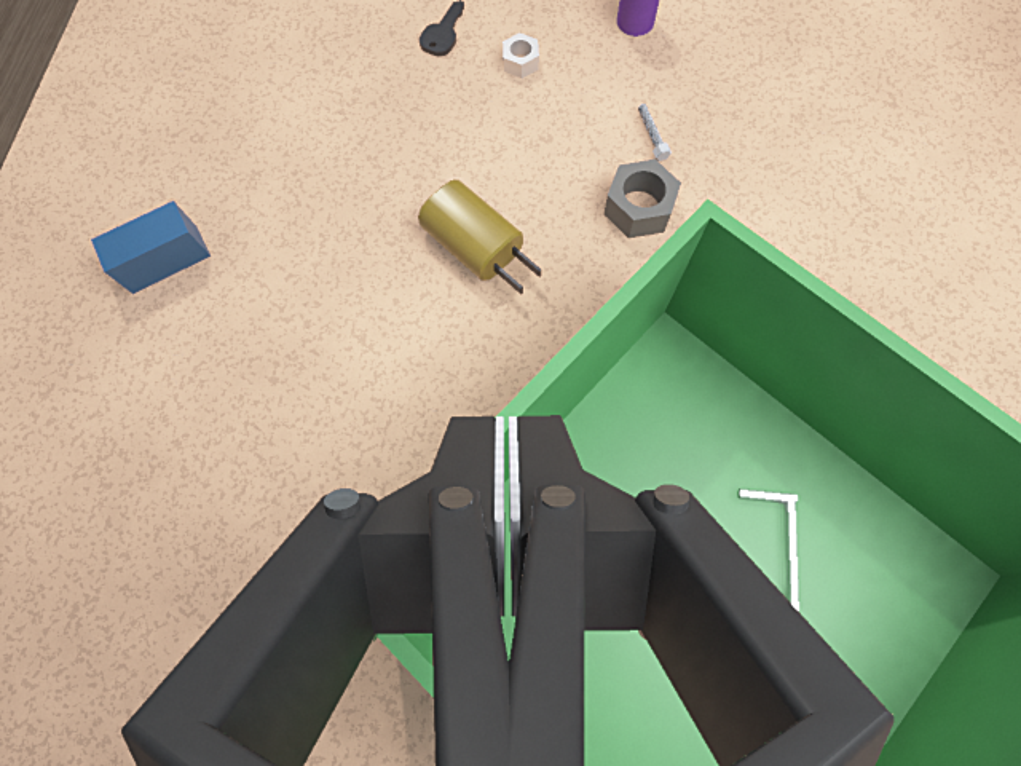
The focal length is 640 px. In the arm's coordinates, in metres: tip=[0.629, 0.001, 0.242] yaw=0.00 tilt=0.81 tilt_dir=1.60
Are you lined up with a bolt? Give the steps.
Bolt: at (654, 134)
Spot straight below the gripper: (518, 539)
Error right in the image ≈ 0.075 m
Error up in the image ≈ 0.205 m
Image right, in the arm's axes = (cos(yaw), sin(yaw)) = (cos(0.00), sin(0.00)) = (1.000, 0.000)
Image up, in the arm's axes = (-sin(yaw), cos(yaw)) = (0.000, 1.000)
Move = error right * image right + error up * image up = 0.075 * (1.000, 0.000) + 0.205 * (0.000, 1.000) = (0.075, 0.205) m
New position = tip + move = (0.629, 0.001) + (0.075, 0.205) = (0.704, 0.206) m
Distance to move = sqrt(0.075^2 + 0.205^2) = 0.218 m
Lined up (within 0.02 m)? 0.218 >= 0.02, so no
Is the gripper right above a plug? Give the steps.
Plug: at (474, 232)
Spot straight below the gripper: (518, 539)
Error right in the image ≈ -0.018 m
Error up in the image ≈ 0.140 m
Image right, in the arm's axes = (cos(yaw), sin(yaw)) = (cos(0.00), sin(0.00)) = (1.000, 0.000)
Image up, in the arm's axes = (-sin(yaw), cos(yaw)) = (0.000, 1.000)
Move = error right * image right + error up * image up = -0.018 * (1.000, 0.000) + 0.140 * (0.000, 1.000) = (-0.018, 0.140) m
New position = tip + move = (0.629, 0.001) + (-0.018, 0.140) = (0.611, 0.141) m
Distance to move = sqrt((-0.018)^2 + 0.140^2) = 0.141 m
Lined up (within 0.02 m)? 0.141 >= 0.02, so no
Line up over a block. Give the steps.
Block: at (150, 248)
Spot straight below the gripper: (518, 539)
Error right in the image ≈ -0.171 m
Error up in the image ≈ 0.135 m
Image right, in the arm's axes = (cos(yaw), sin(yaw)) = (cos(0.00), sin(0.00)) = (1.000, 0.000)
Image up, in the arm's axes = (-sin(yaw), cos(yaw)) = (0.000, 1.000)
Move = error right * image right + error up * image up = -0.171 * (1.000, 0.000) + 0.135 * (0.000, 1.000) = (-0.171, 0.135) m
New position = tip + move = (0.629, 0.001) + (-0.171, 0.135) = (0.458, 0.136) m
Distance to move = sqrt((-0.171)^2 + 0.135^2) = 0.218 m
Lined up to begin with (within 0.02 m)? 0.218 >= 0.02, so no
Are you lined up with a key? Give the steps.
Key: at (442, 32)
Spot straight below the gripper: (518, 539)
Error right in the image ≈ -0.038 m
Error up in the image ≈ 0.281 m
Image right, in the arm's axes = (cos(yaw), sin(yaw)) = (cos(0.00), sin(0.00)) = (1.000, 0.000)
Image up, in the arm's axes = (-sin(yaw), cos(yaw)) = (0.000, 1.000)
Move = error right * image right + error up * image up = -0.038 * (1.000, 0.000) + 0.281 * (0.000, 1.000) = (-0.038, 0.281) m
New position = tip + move = (0.629, 0.001) + (-0.038, 0.281) = (0.591, 0.282) m
Distance to move = sqrt((-0.038)^2 + 0.281^2) = 0.284 m
Lined up (within 0.02 m)? 0.284 >= 0.02, so no
